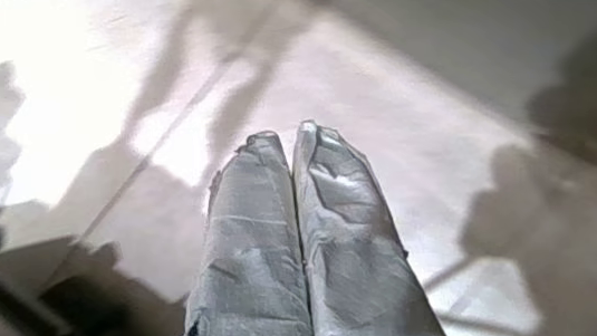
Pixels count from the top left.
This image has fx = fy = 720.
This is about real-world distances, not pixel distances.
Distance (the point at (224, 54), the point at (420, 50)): 210 mm
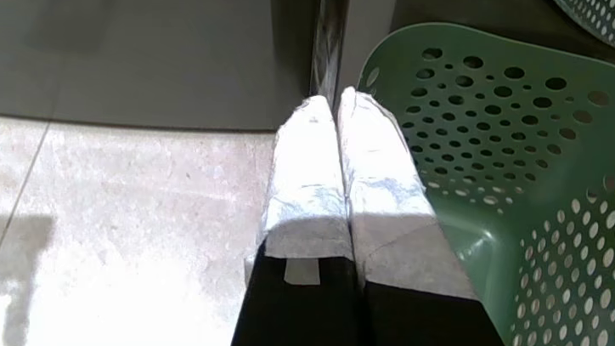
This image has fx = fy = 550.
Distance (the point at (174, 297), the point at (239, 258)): 94 mm
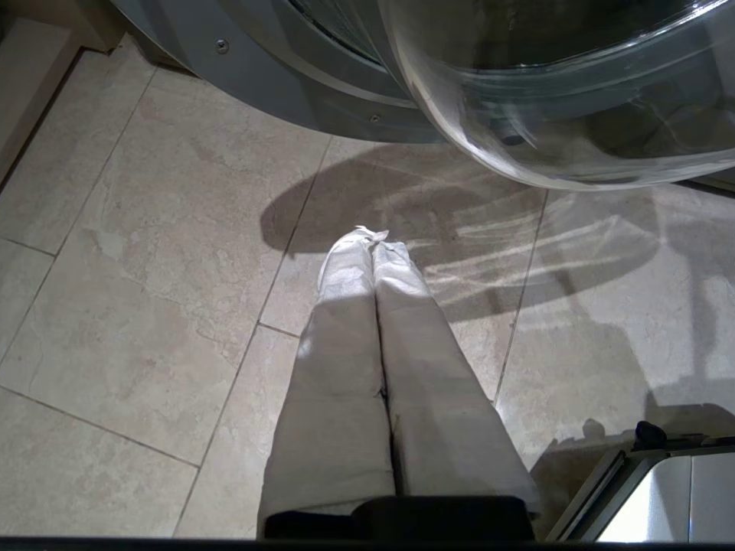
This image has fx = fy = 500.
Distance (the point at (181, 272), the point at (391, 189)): 337 mm
